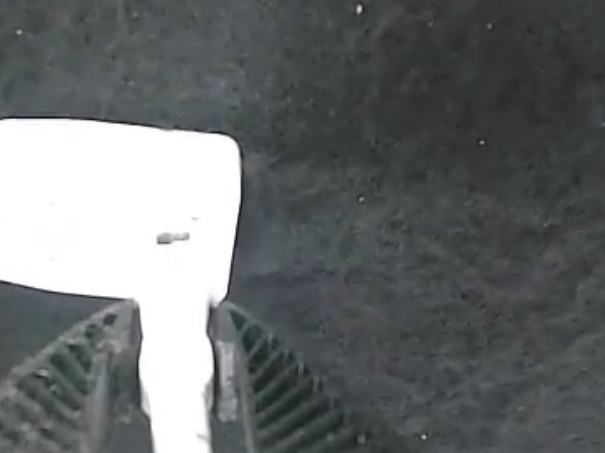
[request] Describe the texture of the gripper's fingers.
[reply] They have a row of slanted ribs with dark gaps between them.
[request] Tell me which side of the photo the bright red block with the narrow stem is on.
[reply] The block with the narrow stem is white, not red, and it is on the left side.
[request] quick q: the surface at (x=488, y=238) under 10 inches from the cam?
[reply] yes
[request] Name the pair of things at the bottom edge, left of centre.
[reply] Gripper fingers
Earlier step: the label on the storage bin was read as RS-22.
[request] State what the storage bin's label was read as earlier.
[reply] The storage bin's label was read as RS-22.
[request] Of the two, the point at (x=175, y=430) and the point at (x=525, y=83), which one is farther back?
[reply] the point at (x=525, y=83)
